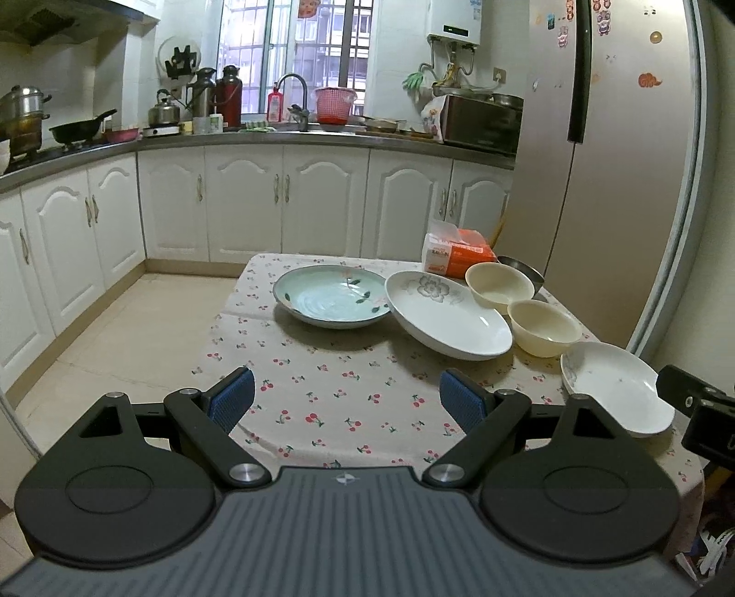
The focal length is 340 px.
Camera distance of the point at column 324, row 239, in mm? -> 1454 mm
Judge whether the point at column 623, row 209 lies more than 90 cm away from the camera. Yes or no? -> no
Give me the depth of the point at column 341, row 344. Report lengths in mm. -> 372 mm
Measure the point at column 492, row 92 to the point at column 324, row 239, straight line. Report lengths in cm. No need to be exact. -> 114 cm
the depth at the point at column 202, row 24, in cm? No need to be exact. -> 133 cm
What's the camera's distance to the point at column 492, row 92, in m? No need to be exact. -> 1.40 m
